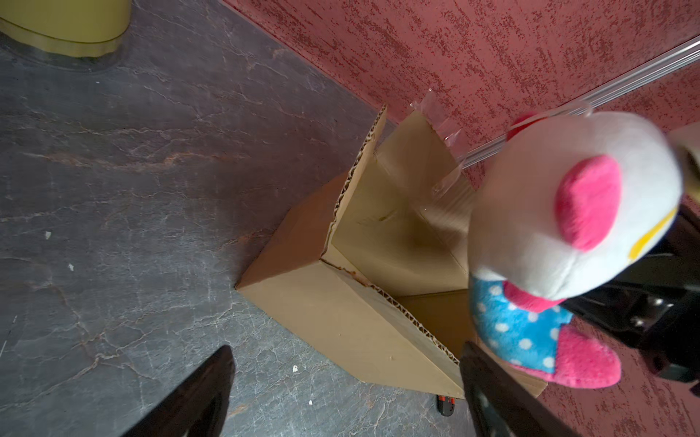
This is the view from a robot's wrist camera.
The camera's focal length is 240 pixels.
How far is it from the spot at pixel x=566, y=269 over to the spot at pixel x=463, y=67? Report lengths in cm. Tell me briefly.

It's about 56.1 cm.

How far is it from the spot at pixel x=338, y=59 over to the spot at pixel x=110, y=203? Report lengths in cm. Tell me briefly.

It's about 46.1 cm.

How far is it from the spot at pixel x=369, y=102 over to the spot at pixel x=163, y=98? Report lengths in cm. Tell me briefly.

It's about 46.2 cm.

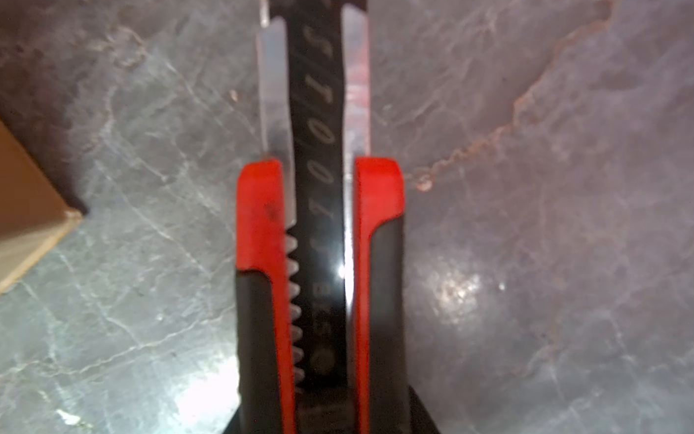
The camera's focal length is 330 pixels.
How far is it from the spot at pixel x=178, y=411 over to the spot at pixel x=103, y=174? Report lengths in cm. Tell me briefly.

It's about 6.9 cm.

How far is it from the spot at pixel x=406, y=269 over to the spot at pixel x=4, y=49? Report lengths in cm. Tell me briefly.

It's about 11.9 cm.

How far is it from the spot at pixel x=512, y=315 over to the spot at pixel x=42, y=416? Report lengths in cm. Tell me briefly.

It's about 14.6 cm.

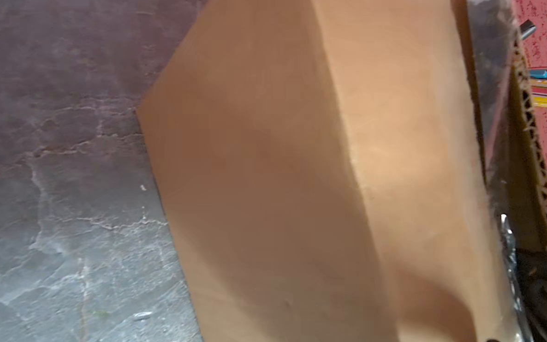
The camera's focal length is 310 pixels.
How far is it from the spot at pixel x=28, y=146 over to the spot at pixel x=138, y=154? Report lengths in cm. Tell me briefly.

It's about 4.9 cm.

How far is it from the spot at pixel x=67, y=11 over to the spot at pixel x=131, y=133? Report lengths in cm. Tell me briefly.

It's about 7.0 cm.

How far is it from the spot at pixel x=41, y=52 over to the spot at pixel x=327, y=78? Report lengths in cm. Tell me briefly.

It's about 18.4 cm.

